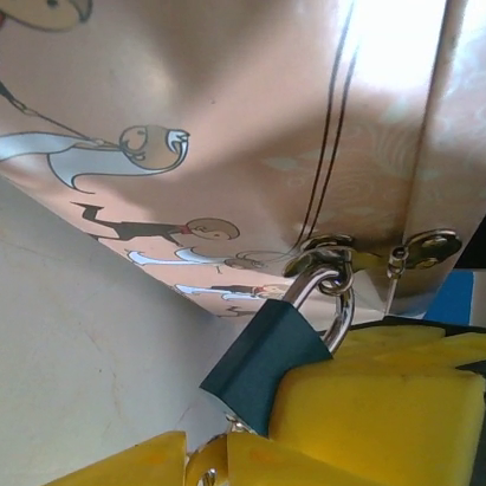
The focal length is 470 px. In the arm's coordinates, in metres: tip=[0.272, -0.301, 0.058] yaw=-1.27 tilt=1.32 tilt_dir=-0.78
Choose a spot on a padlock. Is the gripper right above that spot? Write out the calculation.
Padlock: at (267, 355)
Spot straight below the gripper: (207, 456)
Offset right in the picture ≈ 0.005 m
Offset up in the picture ≈ 0.019 m
Picture right, in the arm's axes = (cos(yaw), sin(yaw)) = (cos(-1.27), sin(-1.27)) = (0.296, -0.955)
Picture up, in the arm's axes = (-sin(yaw), cos(yaw)) = (0.955, 0.296)
Move = offset right × picture right + offset up × picture up = 0.005 × (0.296, -0.955) + 0.019 × (0.955, 0.296) = (0.020, 0.001) m
New position = tip + move = (0.272, -0.301) + (0.020, 0.001) = (0.292, -0.300) m
Length of the move = √(0.020² + 0.001²) = 0.02002 m
Lined up (within 0.02 m)? 0.02002 ≥ 0.02, so no
